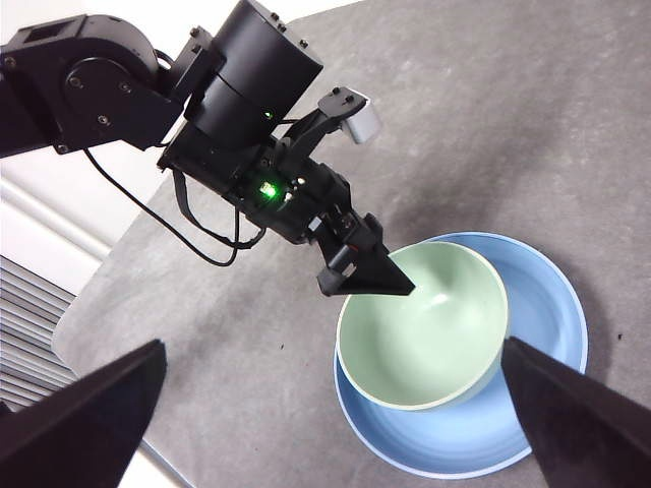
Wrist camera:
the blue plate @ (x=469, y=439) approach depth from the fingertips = 15 centimeters
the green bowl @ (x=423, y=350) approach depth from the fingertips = 22 centimeters
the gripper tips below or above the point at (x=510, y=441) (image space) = Above
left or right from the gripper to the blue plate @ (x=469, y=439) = Right
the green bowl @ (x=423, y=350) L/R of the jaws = Right
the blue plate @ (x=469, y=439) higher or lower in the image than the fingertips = Lower
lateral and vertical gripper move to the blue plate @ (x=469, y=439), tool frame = Right by 10 centimeters, down by 18 centimeters
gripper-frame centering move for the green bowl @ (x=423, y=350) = Right by 7 centimeters, down by 15 centimeters
